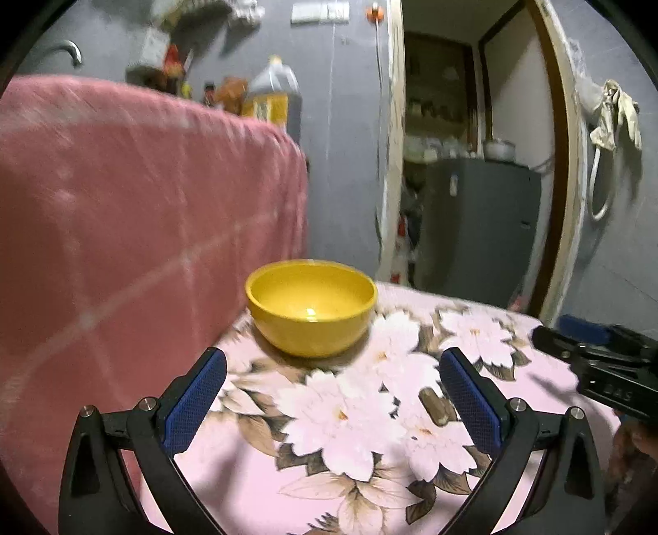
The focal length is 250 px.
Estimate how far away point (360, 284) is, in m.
0.298
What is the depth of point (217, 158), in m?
0.195
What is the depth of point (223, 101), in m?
0.449
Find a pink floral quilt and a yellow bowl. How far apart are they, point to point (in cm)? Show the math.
Pink floral quilt: at (355, 443), depth ≈ 15.6 cm
Yellow bowl: at (309, 307), depth ≈ 32.0 cm
Difference in the image plane ≈ 9.4 cm
Depth difference = 32.0 − 15.6 = 16.4 cm
Total distance = √(difference in the image plane² + depth difference²) = √(9.4² + 16.4²) = 18.9 cm
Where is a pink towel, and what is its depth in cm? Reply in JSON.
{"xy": [142, 205], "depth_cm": 12.1}
